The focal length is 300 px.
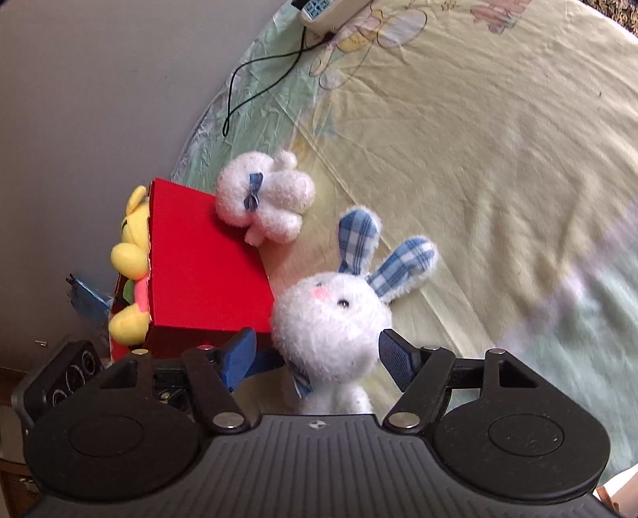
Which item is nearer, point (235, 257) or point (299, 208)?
point (299, 208)

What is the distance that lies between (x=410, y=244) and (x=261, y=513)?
0.179 m

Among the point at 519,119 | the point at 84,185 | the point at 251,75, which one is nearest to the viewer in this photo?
the point at 519,119

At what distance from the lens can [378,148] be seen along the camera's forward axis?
0.804 ft

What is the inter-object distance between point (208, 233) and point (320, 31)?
307 mm

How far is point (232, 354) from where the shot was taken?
0.098m

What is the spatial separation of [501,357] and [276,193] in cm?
24.0

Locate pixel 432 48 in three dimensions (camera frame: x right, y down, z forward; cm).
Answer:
(10.5, -19.5, 21.3)

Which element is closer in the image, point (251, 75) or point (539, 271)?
point (539, 271)

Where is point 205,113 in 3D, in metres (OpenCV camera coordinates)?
(-0.265, -0.340, 0.609)

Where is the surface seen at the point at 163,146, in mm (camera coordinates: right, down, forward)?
(-399, -288, 662)

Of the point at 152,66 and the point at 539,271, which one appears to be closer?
the point at 539,271

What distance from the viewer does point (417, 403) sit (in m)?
0.062

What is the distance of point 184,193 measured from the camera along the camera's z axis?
0.328 meters

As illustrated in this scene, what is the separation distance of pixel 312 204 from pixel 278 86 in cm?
23.7

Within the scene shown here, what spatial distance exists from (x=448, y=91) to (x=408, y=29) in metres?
0.111

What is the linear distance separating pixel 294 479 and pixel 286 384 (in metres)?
0.240

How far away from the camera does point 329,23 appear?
0.309m

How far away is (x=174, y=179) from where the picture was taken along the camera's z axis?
700mm

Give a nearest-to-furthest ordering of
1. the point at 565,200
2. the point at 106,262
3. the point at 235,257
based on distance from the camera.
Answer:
the point at 565,200
the point at 235,257
the point at 106,262

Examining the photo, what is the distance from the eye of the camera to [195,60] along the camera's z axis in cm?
50.8

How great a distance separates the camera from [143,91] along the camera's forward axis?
51.8 cm

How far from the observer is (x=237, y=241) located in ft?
1.097
